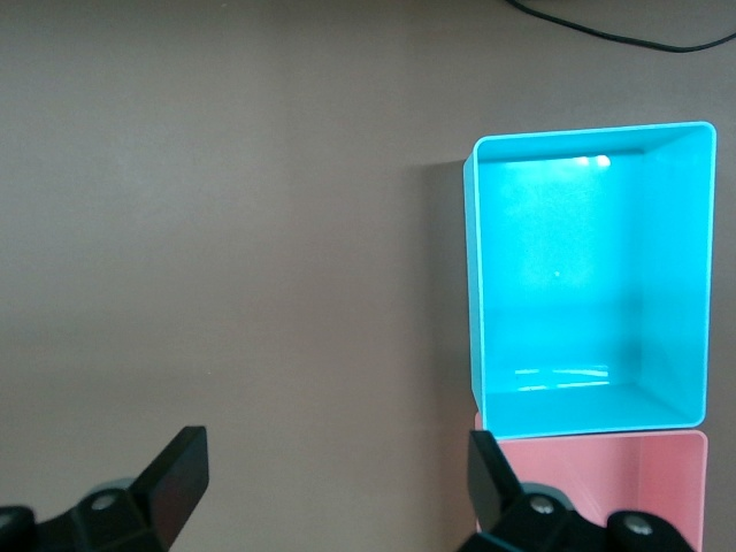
What's the straight distance from the pink bin located at (644, 460) over to the blue bin located at (680, 230) in centimetres? Number only.
=> 30.7
Estimate how far from the lens the pink bin located at (644, 460) is. I need it in centimetres. Number only.
=> 58.1
How far from the camera would you say the blue bin located at (680, 230) is in centimetres? Number only.
=> 49.1
The point at (361, 443): more than 28 cm from the lens or not? Answer yes or no.
=> yes
Could you estimate how far the point at (47, 299) is from the camera in centimetres? Number only.
=> 56.7
Which is closer: the point at (458, 505), the point at (496, 434)?
=> point at (496, 434)
